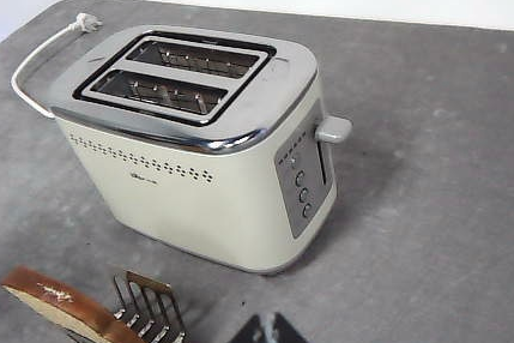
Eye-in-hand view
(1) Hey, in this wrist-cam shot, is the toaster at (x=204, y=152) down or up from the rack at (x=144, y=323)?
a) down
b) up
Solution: b
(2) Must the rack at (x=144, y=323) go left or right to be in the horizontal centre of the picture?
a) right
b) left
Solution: a
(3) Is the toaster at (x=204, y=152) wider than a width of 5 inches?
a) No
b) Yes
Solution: b
